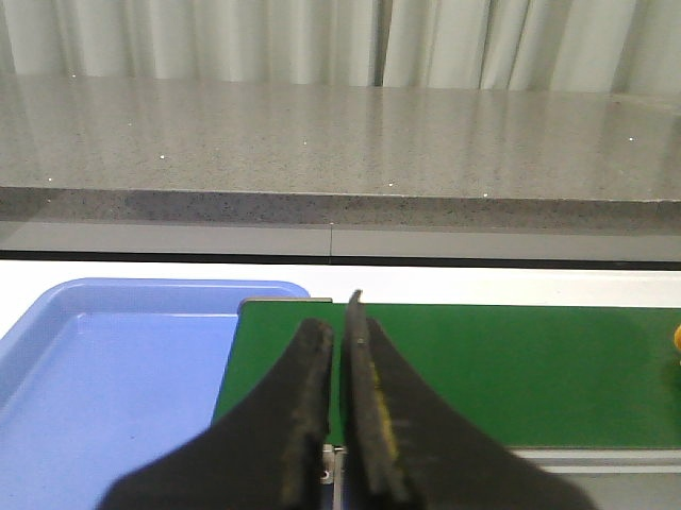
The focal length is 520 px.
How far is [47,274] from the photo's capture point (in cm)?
60.4

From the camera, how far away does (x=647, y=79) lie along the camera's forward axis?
1180mm

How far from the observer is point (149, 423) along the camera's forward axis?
40.8 cm

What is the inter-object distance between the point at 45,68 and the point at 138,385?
3.185 feet

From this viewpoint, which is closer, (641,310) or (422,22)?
(641,310)

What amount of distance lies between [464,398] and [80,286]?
1.277 ft

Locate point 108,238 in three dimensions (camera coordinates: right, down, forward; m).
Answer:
(-0.278, 0.008, 0.625)

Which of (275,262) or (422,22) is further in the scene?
(422,22)

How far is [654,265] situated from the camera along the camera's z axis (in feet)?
2.113

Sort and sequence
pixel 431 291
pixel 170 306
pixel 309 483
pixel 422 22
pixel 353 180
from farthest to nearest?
pixel 422 22, pixel 353 180, pixel 431 291, pixel 170 306, pixel 309 483

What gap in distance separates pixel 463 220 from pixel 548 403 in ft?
0.959

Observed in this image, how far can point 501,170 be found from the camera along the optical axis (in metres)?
0.684

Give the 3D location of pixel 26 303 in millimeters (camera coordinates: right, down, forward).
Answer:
(-331, 76, 553)

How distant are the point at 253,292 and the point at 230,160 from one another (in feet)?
0.752

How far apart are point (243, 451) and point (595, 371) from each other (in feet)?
1.215

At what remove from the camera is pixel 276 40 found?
1123 millimetres

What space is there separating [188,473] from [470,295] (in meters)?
0.550

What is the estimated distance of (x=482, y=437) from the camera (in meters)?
0.072

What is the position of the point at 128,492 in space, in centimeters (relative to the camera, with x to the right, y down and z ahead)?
(-2.3, 2.9, 5.8)

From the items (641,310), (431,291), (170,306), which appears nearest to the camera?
(641,310)

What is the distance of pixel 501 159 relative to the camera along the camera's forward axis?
0.725 metres

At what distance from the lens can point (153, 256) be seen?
63.8 centimetres
